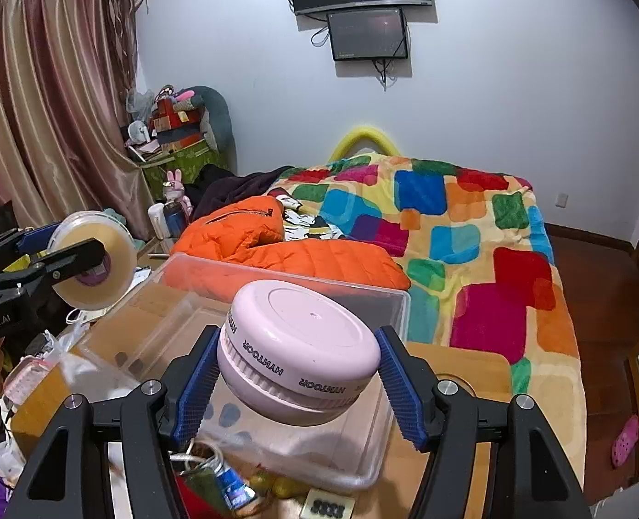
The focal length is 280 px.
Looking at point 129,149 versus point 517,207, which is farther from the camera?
point 129,149

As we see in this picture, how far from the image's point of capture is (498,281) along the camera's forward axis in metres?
0.466

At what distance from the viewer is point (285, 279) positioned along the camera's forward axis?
0.860ft

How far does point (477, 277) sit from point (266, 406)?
0.530 m

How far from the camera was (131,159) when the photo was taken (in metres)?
1.528

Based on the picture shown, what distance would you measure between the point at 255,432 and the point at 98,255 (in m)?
0.183

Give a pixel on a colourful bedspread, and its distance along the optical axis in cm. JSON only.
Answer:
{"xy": [462, 231], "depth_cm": 60.7}

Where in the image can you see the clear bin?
(191, 318)

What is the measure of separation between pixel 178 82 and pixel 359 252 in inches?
78.37

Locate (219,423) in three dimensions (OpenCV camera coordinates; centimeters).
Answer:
(-8.5, 14.4, 20.7)

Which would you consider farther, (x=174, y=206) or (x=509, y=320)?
(x=174, y=206)

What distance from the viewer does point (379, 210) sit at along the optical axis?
2.432 feet

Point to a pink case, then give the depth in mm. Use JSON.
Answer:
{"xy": [301, 355], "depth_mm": 81}

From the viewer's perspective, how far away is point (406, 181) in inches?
29.28

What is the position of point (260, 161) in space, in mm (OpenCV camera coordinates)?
(-396, -675, 1834)

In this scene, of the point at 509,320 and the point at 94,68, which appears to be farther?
the point at 94,68

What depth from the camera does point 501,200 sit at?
0.581 m

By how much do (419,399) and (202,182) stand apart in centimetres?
131.2

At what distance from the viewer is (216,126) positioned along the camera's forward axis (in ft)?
5.158

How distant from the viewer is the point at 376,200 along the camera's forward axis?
0.756 m
